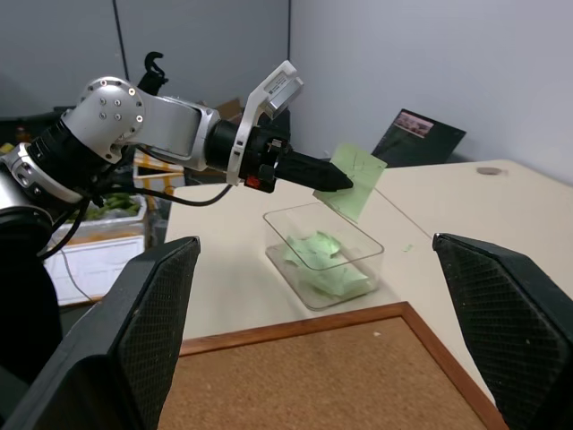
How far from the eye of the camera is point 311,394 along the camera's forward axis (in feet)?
1.00

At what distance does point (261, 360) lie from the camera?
337mm

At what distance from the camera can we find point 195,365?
332 mm

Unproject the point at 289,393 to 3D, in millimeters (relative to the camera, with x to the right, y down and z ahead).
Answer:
(6, 154, 304)

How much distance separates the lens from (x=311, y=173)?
0.33 meters

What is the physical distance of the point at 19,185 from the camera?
30.4 centimetres

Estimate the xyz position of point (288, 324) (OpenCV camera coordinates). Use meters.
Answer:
(0.006, 0.117, 0.379)

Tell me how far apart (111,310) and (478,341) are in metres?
0.08

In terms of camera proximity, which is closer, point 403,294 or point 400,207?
point 403,294

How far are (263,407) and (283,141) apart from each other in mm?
234

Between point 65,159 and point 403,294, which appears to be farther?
point 403,294

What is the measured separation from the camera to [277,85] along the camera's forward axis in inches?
12.56

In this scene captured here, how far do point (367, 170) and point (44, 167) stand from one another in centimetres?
29.0

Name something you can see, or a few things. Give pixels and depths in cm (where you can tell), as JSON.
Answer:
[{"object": "clear box", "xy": [295, 228]}, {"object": "green note", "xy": [354, 179], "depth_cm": 34.4}]

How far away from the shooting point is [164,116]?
1.023ft

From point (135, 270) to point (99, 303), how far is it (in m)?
0.01

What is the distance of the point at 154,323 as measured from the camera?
69 millimetres
